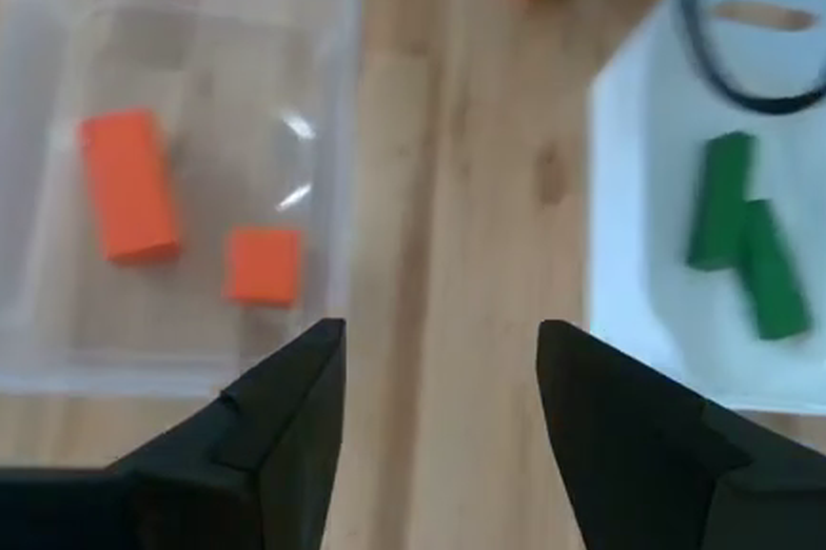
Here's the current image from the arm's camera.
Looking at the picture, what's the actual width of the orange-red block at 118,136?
The real width of the orange-red block at 118,136 is roughly 3.2 cm.

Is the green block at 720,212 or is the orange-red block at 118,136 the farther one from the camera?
Of the green block at 720,212 and the orange-red block at 118,136, the one with the larger depth is the green block.

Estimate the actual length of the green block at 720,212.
Measured along its longest side, the green block at 720,212 is about 7.6 cm.

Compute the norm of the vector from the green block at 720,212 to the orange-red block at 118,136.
Measured in 3D, the distance from the green block at 720,212 to the orange-red block at 118,136 is 29.8 cm.

